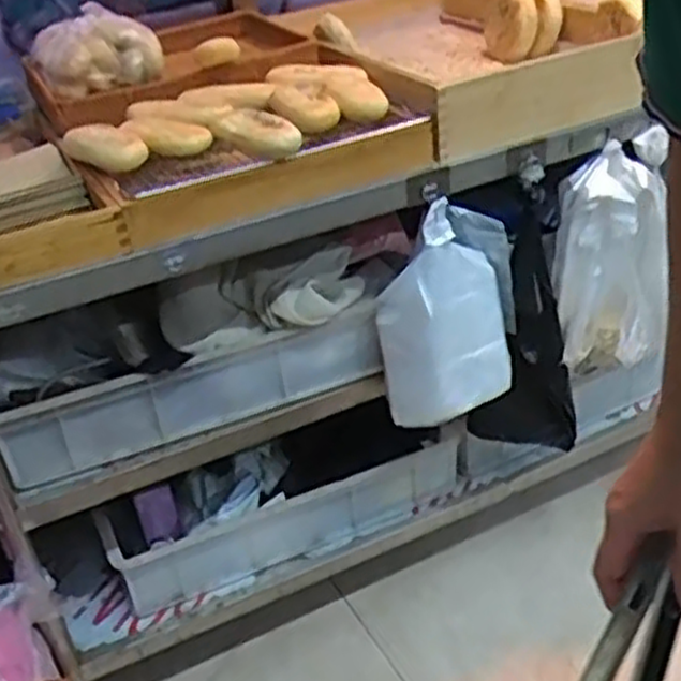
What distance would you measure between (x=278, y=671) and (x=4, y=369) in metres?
0.676

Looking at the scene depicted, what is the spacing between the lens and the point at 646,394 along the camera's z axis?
162.5cm

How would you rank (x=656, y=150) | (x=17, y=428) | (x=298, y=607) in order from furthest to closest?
(x=298, y=607), (x=656, y=150), (x=17, y=428)

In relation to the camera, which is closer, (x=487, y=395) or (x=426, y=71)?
(x=487, y=395)

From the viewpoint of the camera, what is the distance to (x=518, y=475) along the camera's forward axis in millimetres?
1532

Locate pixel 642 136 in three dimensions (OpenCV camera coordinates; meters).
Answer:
(0.436, -0.294, 1.224)

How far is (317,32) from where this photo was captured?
1332 mm

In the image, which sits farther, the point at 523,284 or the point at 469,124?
the point at 523,284

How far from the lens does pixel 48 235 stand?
94.5cm

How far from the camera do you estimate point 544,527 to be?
163.3 cm

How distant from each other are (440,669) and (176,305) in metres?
0.773

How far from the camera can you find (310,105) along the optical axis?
3.521ft

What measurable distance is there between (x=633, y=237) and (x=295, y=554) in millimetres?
725

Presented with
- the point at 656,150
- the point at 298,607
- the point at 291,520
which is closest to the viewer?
the point at 656,150

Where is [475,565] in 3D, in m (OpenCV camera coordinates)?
(0.253, 0.421, 1.570)

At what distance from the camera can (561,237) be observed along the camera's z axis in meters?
1.233

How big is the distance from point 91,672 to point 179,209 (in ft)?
2.473

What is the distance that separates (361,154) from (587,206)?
370 millimetres

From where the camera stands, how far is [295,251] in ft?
3.933

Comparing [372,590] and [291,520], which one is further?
[372,590]

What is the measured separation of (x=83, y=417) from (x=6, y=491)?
0.134 metres

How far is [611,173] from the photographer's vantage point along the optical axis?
3.968ft

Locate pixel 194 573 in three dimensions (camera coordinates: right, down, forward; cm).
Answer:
(-22.8, 36.4, 131.7)
